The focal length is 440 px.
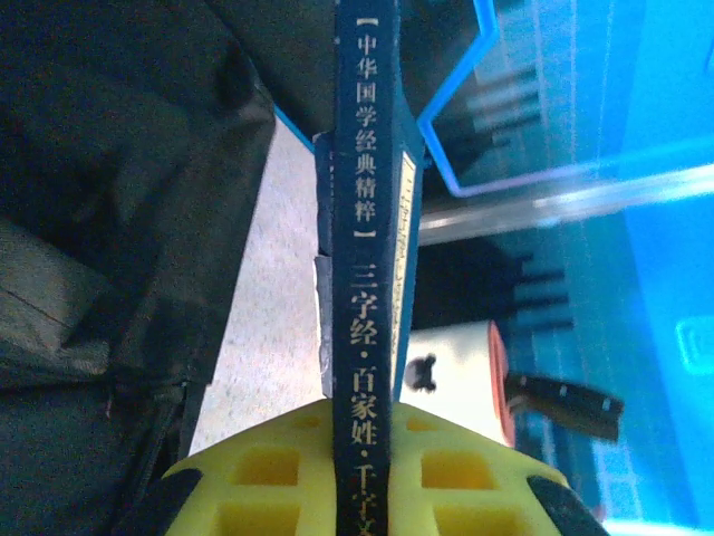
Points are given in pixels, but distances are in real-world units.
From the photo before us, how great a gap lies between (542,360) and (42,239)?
2.340 feet

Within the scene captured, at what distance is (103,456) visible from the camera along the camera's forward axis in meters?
0.21

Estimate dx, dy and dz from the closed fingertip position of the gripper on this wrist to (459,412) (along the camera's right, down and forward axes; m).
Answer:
(0.110, 0.123, 0.377)

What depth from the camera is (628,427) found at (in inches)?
24.88

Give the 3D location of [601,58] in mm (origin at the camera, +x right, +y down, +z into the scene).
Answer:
(285, -243, 500)

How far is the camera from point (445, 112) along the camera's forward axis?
0.58 metres

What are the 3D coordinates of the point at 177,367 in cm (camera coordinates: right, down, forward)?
(-10.3, 5.8, 24.9)

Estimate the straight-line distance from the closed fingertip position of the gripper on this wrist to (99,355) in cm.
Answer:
16.7

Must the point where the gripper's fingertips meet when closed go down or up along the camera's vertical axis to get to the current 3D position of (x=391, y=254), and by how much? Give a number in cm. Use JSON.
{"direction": "up", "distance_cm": 3.6}

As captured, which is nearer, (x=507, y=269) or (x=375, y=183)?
(x=375, y=183)

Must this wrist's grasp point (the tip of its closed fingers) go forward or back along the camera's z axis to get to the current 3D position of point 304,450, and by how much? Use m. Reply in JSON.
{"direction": "back", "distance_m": 0.023}

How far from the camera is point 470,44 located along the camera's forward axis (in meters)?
0.48

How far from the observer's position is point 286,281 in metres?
0.49

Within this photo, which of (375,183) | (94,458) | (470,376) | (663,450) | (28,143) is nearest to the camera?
(375,183)

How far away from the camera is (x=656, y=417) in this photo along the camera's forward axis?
621mm

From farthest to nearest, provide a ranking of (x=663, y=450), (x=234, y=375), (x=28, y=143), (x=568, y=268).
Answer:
(x=568, y=268) → (x=663, y=450) → (x=234, y=375) → (x=28, y=143)

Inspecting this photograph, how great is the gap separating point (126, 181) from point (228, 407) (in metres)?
0.23

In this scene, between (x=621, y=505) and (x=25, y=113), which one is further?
(x=621, y=505)

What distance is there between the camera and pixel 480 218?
82.3 cm

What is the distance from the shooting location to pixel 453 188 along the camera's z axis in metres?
0.76

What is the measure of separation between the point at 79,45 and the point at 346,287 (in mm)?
227

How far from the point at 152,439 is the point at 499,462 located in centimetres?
22.2

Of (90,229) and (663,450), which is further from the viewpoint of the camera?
(663,450)

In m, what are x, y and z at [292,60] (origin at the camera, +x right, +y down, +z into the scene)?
(-0.074, -0.237, 0.497)

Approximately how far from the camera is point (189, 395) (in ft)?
0.82

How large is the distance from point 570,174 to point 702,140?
0.18 metres

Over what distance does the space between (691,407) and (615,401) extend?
0.734ft
